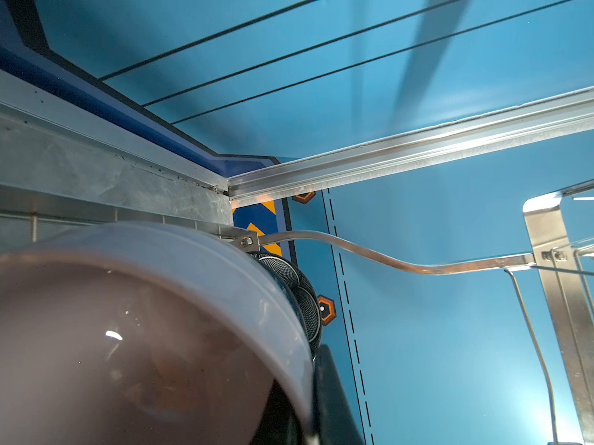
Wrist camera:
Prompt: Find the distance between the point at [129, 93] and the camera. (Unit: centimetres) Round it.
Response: Roughly 21 centimetres.

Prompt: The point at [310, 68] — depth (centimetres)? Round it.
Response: Its depth is about 21 centimetres.

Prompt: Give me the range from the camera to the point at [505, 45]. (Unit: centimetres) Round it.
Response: Looks like 22 centimetres.

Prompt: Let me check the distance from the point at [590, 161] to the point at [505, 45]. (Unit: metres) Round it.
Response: About 0.27 metres.

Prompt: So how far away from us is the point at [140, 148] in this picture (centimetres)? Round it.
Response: Around 26 centimetres.

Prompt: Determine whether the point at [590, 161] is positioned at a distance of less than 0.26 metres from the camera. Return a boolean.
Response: false

